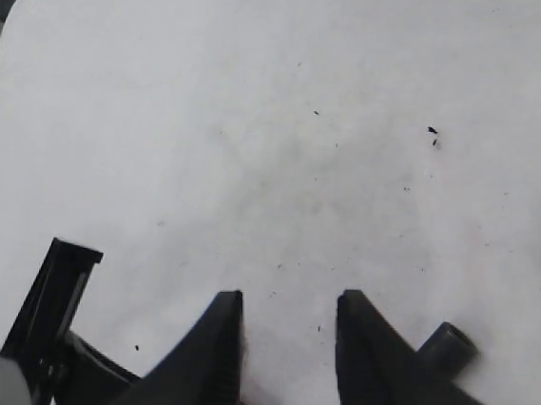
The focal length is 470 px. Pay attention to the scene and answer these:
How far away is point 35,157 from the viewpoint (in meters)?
0.452

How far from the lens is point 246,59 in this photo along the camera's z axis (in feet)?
1.029

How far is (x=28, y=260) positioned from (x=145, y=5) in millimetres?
245

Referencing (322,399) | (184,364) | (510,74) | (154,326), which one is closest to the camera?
(184,364)

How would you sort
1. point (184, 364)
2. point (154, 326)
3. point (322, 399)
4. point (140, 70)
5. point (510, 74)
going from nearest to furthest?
point (184, 364) → point (510, 74) → point (322, 399) → point (154, 326) → point (140, 70)

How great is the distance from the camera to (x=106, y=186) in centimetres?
37.8

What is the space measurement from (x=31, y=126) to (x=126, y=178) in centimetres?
16.9

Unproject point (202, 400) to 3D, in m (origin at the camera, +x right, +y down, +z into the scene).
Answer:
(-0.009, 0.028, 0.068)

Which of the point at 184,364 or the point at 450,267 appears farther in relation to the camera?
the point at 450,267

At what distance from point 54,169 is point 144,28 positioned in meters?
0.152

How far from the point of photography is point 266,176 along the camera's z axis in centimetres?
28.6

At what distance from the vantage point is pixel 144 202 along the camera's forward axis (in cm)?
34.9

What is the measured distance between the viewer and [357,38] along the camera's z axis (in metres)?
0.264

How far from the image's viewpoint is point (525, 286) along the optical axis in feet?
0.642

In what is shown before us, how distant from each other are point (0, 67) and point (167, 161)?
1.057 feet

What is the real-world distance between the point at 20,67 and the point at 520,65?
49.1 centimetres

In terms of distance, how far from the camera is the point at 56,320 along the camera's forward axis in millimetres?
173

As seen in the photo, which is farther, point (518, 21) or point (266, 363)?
point (266, 363)

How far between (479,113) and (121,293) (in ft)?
0.873

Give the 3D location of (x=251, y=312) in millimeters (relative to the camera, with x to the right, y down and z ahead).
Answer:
(-11, 64, 276)

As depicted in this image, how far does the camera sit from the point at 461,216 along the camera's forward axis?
0.705 feet

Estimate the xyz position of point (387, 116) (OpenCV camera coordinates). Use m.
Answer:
(0.063, -0.046, 0.245)

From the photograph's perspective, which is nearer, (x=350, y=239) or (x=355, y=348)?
(x=355, y=348)
